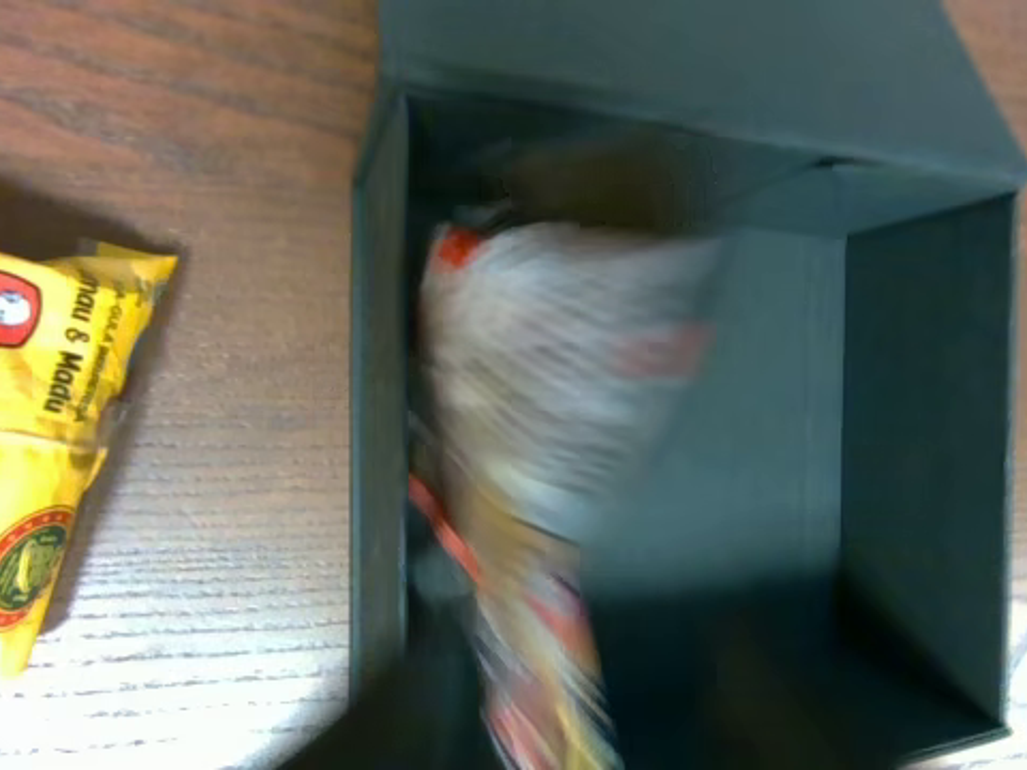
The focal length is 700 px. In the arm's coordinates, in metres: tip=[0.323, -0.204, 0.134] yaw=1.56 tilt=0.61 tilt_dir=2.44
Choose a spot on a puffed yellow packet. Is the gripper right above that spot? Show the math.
Puffed yellow packet: at (16, 330)
Spot straight below the gripper: (401, 488)
Error right in the picture ≈ -0.092 m
Error up in the picture ≈ 0.045 m
Picture right, in the arm's axes = (cos(yaw), sin(yaw)) = (cos(1.56), sin(1.56)) = (0.011, 1.000)
Picture up, in the arm's axes = (-sin(yaw), cos(yaw)) = (-1.000, 0.011)
Move = error right × picture right + error up × picture up = -0.092 × (0.011, 1.000) + 0.045 × (-1.000, 0.011) = (-0.046, -0.092) m
New position = tip + move = (0.323, -0.204) + (-0.046, -0.092) = (0.277, -0.296) m
Distance to move = √((-0.046)² + (-0.092)²) = 0.103 m
Lined up (within 0.02 m)? 0.103 ≥ 0.02, so no
